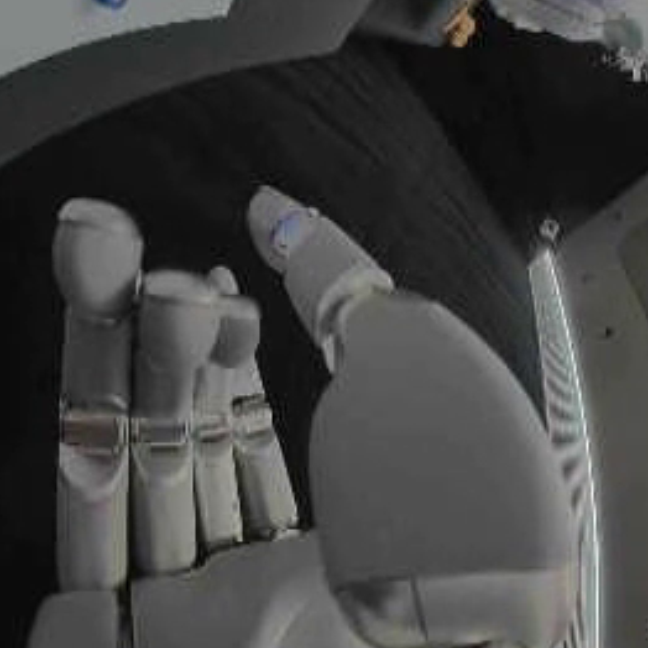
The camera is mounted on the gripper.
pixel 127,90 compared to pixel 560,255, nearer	Pixel 127,90.
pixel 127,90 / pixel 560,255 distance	315.3 cm.
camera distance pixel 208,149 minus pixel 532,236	-175.5 cm.
